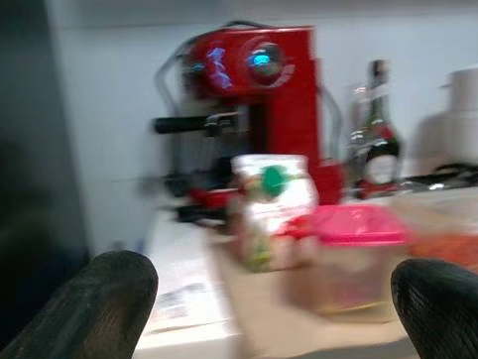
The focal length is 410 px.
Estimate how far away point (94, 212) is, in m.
0.834
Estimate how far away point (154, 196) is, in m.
0.846
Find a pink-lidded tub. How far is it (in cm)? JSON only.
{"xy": [362, 239], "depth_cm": 28.1}
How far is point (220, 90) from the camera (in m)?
0.609
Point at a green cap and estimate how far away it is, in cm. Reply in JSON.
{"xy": [274, 176], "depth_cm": 38.9}
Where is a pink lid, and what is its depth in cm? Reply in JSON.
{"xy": [344, 225], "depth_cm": 29.8}
